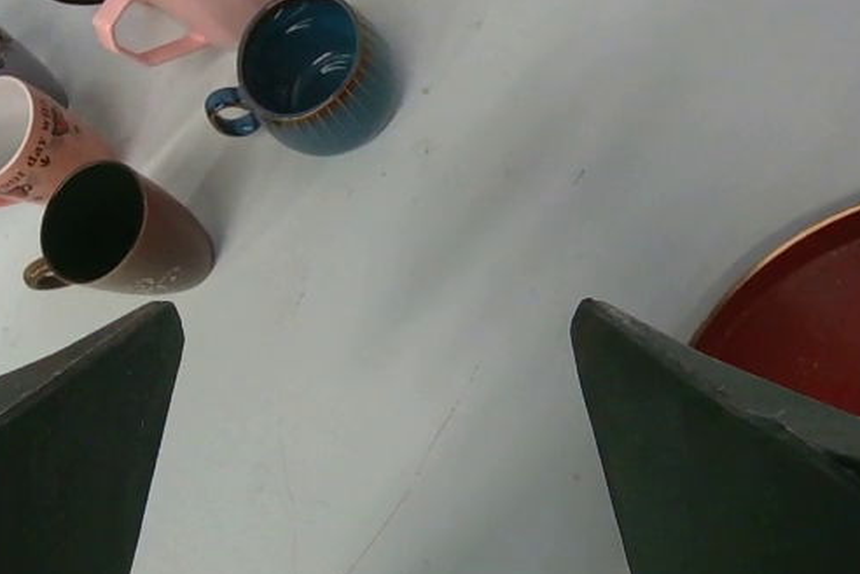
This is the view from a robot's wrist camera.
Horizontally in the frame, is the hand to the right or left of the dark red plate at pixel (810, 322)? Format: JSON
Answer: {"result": "left"}
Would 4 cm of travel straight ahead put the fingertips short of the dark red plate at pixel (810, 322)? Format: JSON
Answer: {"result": true}
